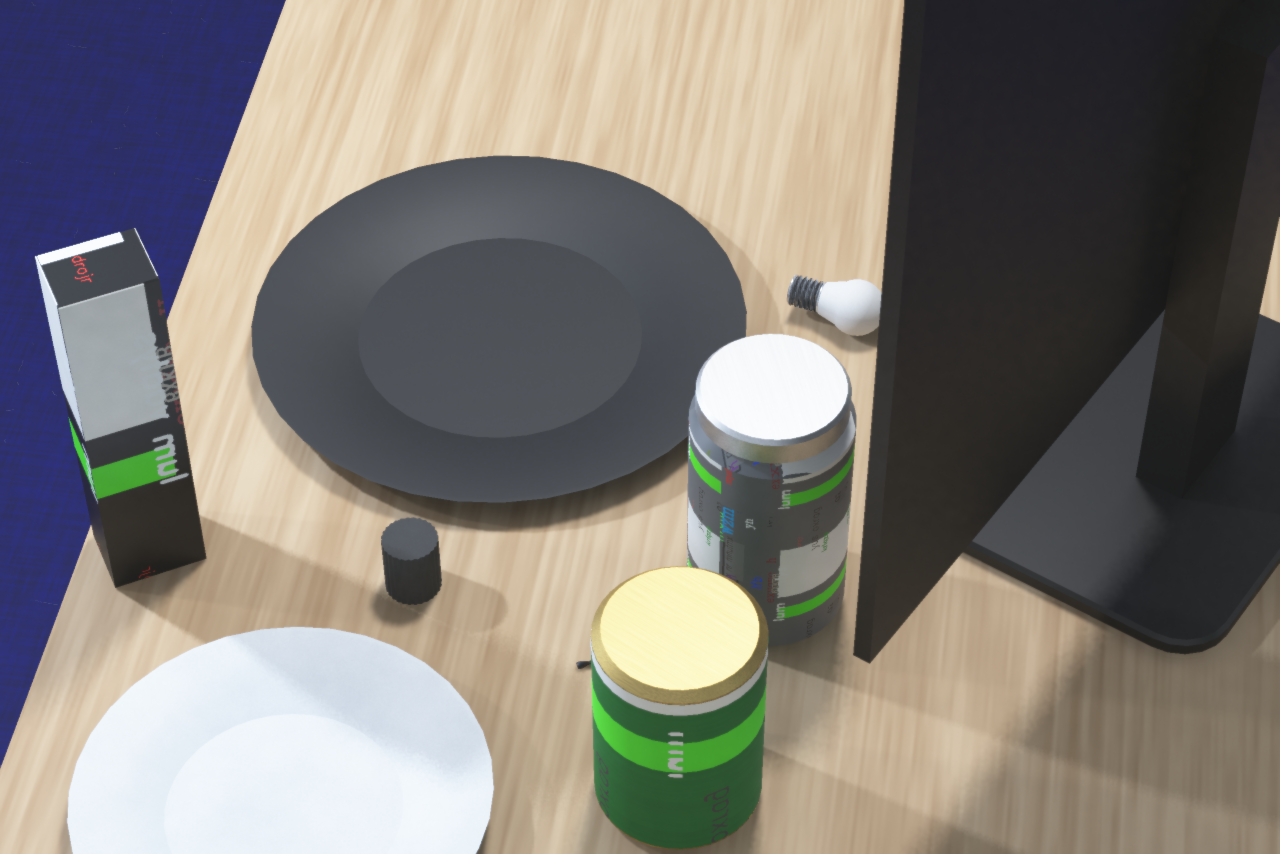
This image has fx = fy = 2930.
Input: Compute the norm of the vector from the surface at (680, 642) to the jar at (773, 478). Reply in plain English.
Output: About 0.3 feet, straight-line.
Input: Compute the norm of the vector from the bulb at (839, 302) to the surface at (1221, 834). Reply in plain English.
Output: About 1.1 feet, straight-line.
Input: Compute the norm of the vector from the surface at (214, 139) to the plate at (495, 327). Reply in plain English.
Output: About 4.0 feet, straight-line.
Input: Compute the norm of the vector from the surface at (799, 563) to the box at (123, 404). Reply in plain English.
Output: About 1.0 feet, straight-line.
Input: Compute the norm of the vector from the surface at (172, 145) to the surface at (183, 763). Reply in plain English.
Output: About 4.7 feet, straight-line.
